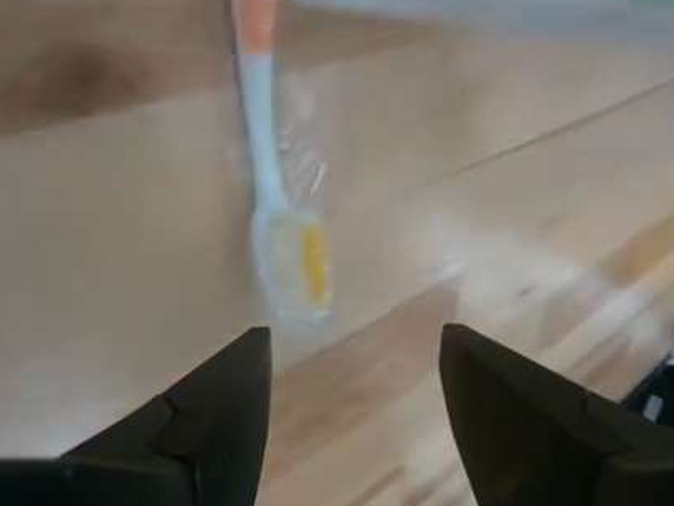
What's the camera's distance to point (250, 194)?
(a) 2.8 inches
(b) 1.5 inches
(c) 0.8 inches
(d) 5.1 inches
d
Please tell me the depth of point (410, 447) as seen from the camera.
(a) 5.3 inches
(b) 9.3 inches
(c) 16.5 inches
b
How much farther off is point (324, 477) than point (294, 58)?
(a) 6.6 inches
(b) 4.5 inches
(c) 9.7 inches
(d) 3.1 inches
d
